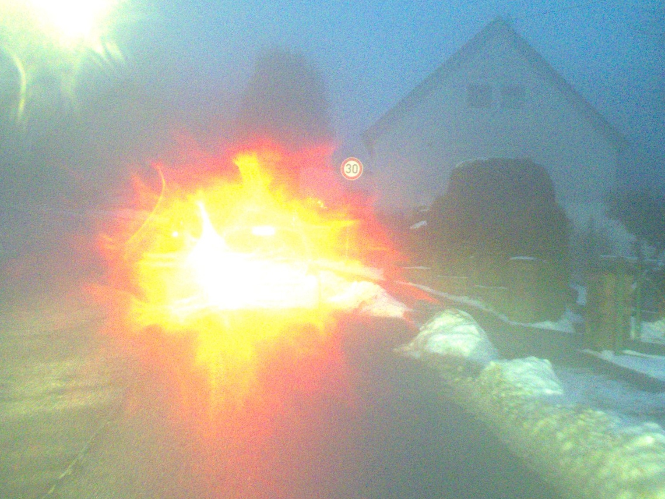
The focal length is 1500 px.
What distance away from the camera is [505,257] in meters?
24.2

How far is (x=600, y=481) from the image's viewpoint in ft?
27.7

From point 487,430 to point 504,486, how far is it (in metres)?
2.54

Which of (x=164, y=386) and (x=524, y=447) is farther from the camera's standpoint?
(x=164, y=386)

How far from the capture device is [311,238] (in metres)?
20.1

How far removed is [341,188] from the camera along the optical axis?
39.7 meters

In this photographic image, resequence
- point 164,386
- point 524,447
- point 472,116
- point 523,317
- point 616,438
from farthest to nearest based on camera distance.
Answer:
point 472,116, point 523,317, point 164,386, point 524,447, point 616,438

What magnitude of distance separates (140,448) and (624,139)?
156 ft

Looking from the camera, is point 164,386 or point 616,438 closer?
point 616,438

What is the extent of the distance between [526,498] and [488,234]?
1855 centimetres

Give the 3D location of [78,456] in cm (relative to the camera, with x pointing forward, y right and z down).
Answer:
(970, -164, 132)

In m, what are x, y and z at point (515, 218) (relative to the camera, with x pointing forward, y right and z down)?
(23.94, 2.93, -0.49)

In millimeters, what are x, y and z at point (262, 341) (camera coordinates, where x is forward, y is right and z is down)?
(19855, -924, 1207)

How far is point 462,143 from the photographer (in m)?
56.1

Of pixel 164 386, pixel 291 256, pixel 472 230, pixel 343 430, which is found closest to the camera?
pixel 343 430

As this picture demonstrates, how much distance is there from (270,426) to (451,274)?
18.1 m

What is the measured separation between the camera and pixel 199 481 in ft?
28.8

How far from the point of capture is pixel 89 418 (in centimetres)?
1146

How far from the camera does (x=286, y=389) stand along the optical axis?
13707 mm

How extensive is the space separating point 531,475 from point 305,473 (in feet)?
4.67

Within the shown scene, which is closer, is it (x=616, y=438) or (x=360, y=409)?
(x=616, y=438)

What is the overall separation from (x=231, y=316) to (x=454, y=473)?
10965 millimetres

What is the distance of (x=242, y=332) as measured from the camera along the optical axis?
20.0 meters
